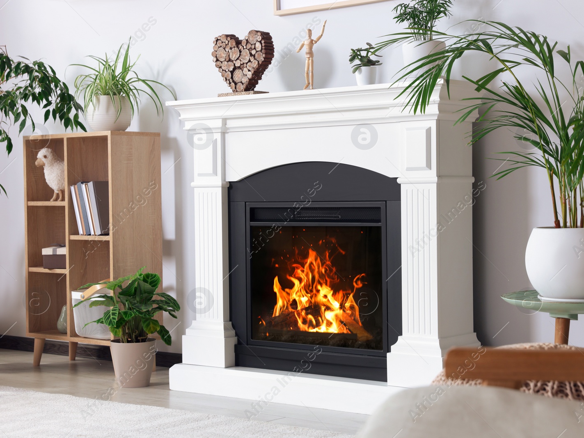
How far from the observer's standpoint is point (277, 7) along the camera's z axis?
3.64 meters

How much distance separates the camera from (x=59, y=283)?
4.45 metres

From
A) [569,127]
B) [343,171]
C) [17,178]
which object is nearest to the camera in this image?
[569,127]

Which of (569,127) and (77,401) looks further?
(77,401)

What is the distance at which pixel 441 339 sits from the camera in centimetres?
298

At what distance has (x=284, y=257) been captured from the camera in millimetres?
3428

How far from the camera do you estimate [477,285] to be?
3.21 m

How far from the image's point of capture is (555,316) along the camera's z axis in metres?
2.55

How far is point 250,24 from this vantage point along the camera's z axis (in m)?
3.76

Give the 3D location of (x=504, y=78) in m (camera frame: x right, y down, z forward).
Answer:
(0.90, -0.59, 3.11)

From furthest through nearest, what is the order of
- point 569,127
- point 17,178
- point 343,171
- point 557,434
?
point 17,178 → point 343,171 → point 569,127 → point 557,434

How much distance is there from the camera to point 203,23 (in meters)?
3.92

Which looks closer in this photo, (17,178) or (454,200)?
(454,200)

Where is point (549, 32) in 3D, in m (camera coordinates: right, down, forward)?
(1.05, -0.76, 3.00)

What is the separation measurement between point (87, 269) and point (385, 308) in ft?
6.25

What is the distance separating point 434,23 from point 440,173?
2.32 feet

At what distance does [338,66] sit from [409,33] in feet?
2.59

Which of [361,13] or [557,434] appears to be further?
[361,13]

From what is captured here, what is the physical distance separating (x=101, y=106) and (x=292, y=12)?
116cm

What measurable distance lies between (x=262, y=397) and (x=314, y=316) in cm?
43

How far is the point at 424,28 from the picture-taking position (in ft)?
9.80

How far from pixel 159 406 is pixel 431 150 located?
5.22ft

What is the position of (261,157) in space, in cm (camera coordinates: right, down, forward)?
(-14, -29, 342)
